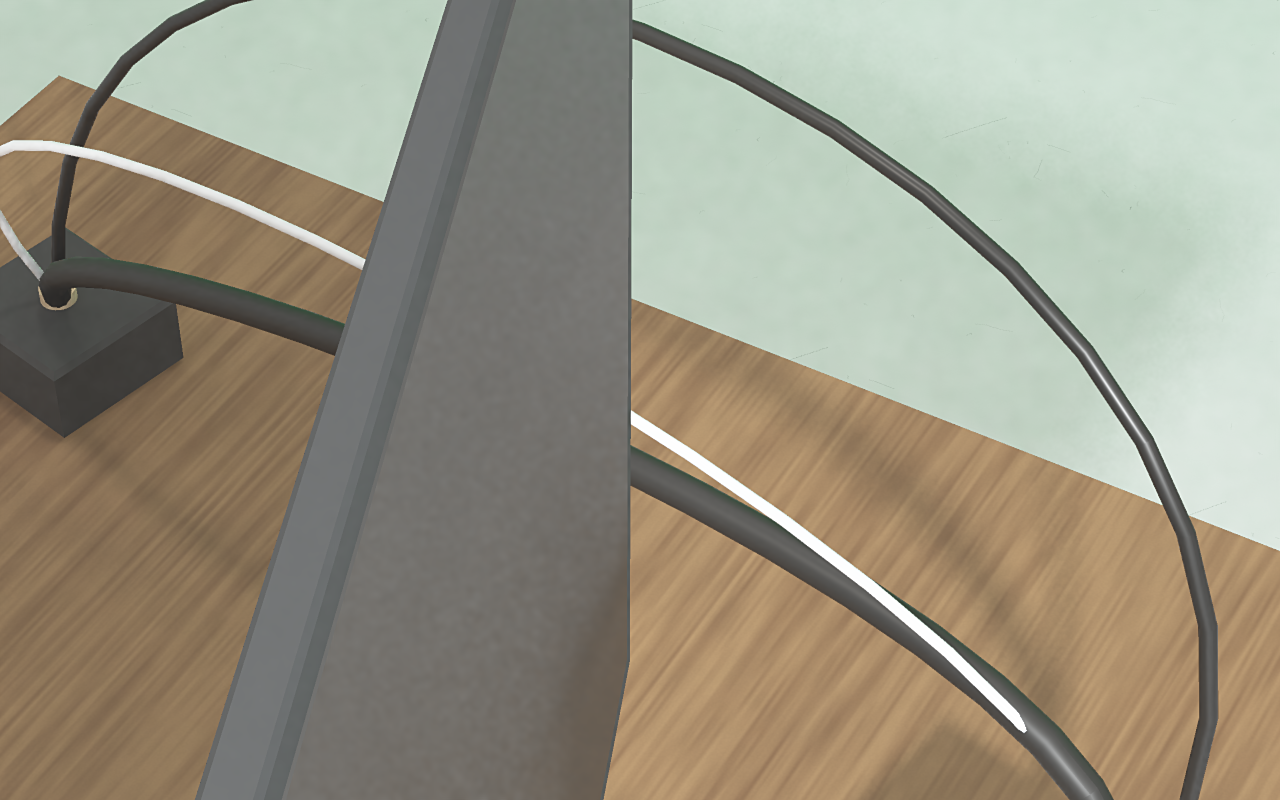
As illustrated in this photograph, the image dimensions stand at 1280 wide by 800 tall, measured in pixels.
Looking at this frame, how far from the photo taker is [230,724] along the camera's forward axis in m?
0.35

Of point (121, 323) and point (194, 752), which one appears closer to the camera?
point (194, 752)

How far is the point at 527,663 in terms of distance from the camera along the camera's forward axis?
57.2 cm

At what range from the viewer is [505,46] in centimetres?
46.7

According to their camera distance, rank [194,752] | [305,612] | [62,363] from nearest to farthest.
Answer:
[305,612] → [194,752] → [62,363]

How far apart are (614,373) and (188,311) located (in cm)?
43.9

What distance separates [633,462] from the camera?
83.1 cm

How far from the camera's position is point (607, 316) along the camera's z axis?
2.128 ft

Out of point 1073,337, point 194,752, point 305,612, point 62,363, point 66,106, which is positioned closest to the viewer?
point 305,612

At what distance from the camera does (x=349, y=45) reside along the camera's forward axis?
2420 mm

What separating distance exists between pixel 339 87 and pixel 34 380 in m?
1.38

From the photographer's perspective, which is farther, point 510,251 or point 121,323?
point 121,323

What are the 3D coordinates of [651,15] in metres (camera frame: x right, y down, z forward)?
(0.010, -0.318, 2.451)

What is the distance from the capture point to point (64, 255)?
40.21 inches

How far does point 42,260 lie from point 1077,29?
1.52 metres

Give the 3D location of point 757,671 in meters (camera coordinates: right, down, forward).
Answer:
(0.038, 0.088, 0.959)

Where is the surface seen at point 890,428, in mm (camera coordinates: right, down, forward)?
(88, 10, 1040)

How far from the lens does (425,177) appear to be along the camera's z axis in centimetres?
42.7

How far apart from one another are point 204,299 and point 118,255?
0.19 metres

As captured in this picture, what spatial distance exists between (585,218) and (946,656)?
0.780 ft

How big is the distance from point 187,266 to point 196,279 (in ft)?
0.55

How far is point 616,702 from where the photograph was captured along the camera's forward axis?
0.76 meters

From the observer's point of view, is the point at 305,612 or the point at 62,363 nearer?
the point at 305,612
